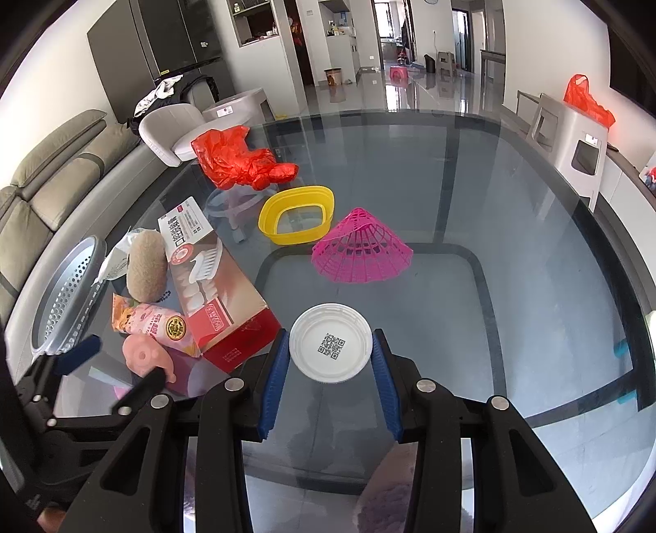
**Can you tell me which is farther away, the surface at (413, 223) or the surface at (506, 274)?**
the surface at (413, 223)

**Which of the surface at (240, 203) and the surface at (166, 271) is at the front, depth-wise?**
the surface at (166, 271)

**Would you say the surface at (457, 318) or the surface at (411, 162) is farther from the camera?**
the surface at (411, 162)

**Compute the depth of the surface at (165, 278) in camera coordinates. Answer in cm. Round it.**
20 cm

